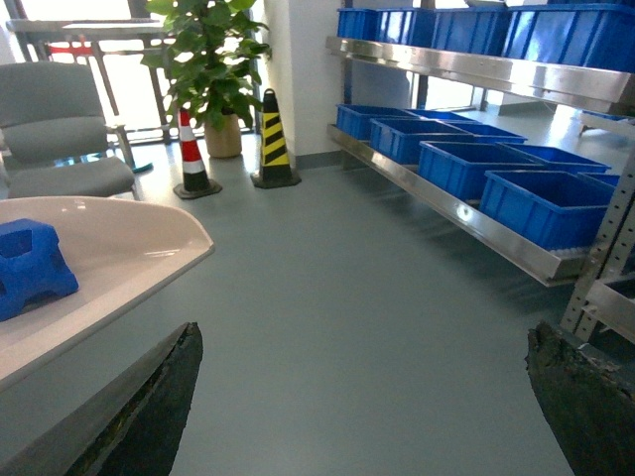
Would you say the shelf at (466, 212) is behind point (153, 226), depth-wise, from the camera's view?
Yes
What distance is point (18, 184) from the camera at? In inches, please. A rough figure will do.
62 inches
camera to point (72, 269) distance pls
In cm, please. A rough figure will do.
29 centimetres
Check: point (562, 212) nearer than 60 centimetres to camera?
No
